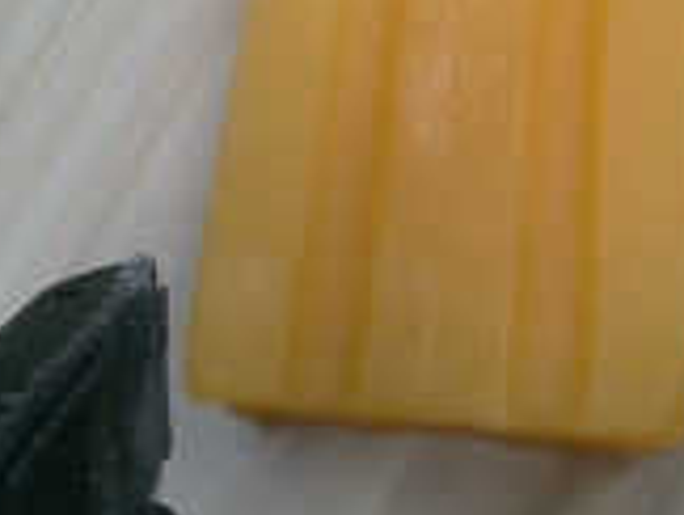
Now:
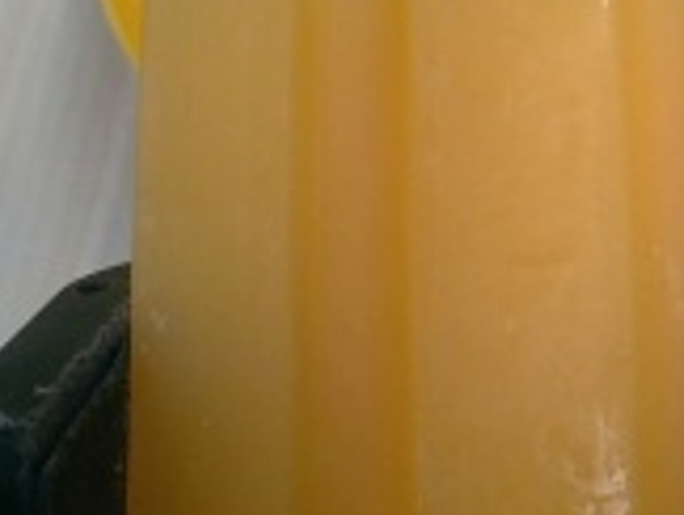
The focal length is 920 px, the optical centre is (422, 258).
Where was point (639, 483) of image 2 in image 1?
out of view
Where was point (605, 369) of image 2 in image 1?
out of view
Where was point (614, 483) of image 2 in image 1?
out of view
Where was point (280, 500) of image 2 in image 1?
out of view
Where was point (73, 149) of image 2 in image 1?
out of view
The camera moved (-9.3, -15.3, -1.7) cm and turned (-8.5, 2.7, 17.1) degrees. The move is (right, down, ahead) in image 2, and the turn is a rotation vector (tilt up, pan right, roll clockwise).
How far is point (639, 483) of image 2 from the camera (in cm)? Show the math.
Same point in image 1: out of view, so can't triangulate
Estimated depth ≈ 7.5 cm
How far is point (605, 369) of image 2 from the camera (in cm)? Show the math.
Same point in image 1: out of view, so can't triangulate
Estimated depth ≈ 7.6 cm
